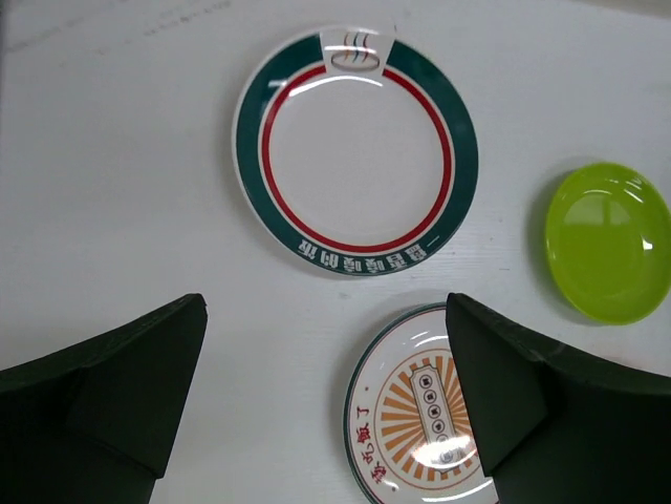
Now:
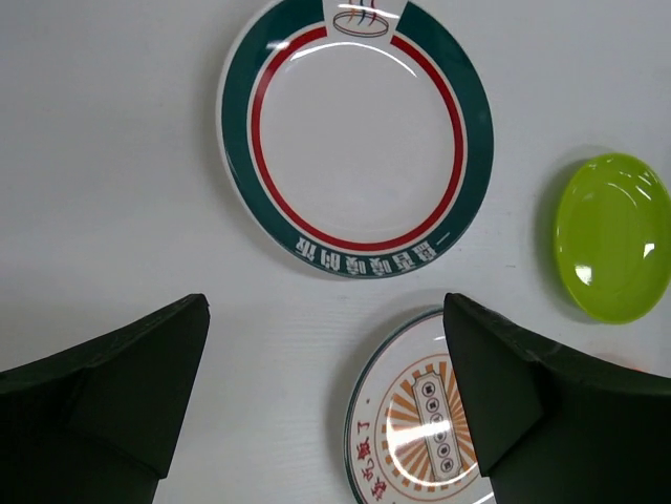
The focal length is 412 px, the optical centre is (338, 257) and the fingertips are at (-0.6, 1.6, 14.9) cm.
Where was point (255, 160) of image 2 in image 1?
[265, 176]
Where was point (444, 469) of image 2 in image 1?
[443, 459]
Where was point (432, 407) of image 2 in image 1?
[429, 399]
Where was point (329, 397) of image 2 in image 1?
[331, 386]
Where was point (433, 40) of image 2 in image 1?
[419, 71]
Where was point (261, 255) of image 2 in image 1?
[269, 257]
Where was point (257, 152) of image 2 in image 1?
[266, 170]
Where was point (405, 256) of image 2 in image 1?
[398, 257]
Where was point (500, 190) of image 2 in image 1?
[492, 199]
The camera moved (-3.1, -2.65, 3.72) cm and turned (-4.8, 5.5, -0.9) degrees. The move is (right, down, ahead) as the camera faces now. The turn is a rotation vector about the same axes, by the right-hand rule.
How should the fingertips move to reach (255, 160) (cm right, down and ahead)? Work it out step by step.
Match in image 1: (265, 176)
Lens distortion: small
Corrected for the turn = (265, 176) rotated by (4.8, -5.5, 0.9) degrees = (223, 136)
Disparity in x = 223 − 255 = -32 px
Pixels from centre = 223 − 338 = -115 px
Depth = (focal length × move right − pixels from centre × move ahead) ÷ disparity = (412 × (-3.1) − (-115) × 3.72) ÷ (-32) = (-1277.2 − (-427.8)) ÷ (-32) = -849.4 ÷ (-32) = 26.5 cm
Right of the camera = (x − centre x) × depth ÷ focal length = (255 − 338) × 26.5 ÷ 412 = -5.3 cm
Down from the camera = (y − centre y) × depth ÷ focal length = (160 − 257) × 26.5 ÷ 412 = -6.2 cm
Offset = (right, down, depth) − fingertips = (-5.3, -6.2, 26.5) − (-0.6, 1.6, 14.9) = (-4.7, -7.8, 11.6) cm
Between the fingers? no
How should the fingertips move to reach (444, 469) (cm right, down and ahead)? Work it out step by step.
Match in image 1: (443, 459)
Lens distortion: small
Corrected for the turn = (443, 459) rotated by (4.8, -5.5, 0.9) degrees = (396, 416)
Disparity in y = 416 − 469 = -53 px
Pixels from centre = 416 − 257 = 159 px
Depth = (focal length × move down − pixels from centre × move ahead) ÷ disparity = (412 × (-2.65) − 159 × 3.72) ÷ (-53) = (-1091.8 − 591.48) ÷ (-53) = -1683.28 ÷ (-53) = 31.8 cm
Right of the camera ≈ 8.2 cm
Down from the camera ≈ 16.6 cm
Offset = (right, down, depth) − fingertips = (8.2, 16.6, 31.8) − (-0.6, 1.6, 14.9) = (8.8, 15.0, 16.9) cm
Between the fingers? no
